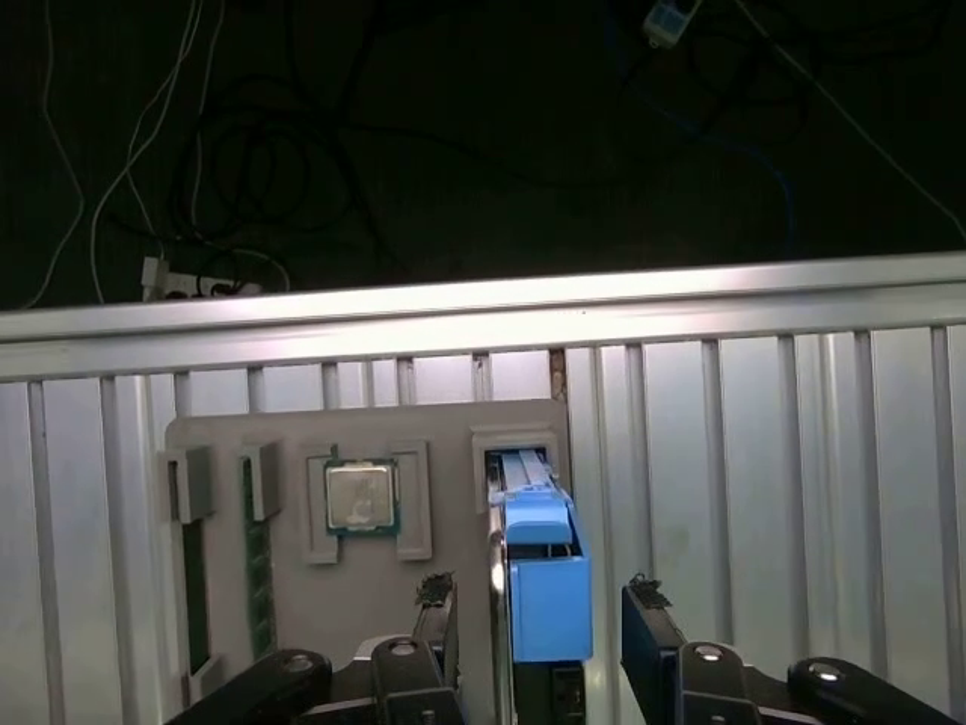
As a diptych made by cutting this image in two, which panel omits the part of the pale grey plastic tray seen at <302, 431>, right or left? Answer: right
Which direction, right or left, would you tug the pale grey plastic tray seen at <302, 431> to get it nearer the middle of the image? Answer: right
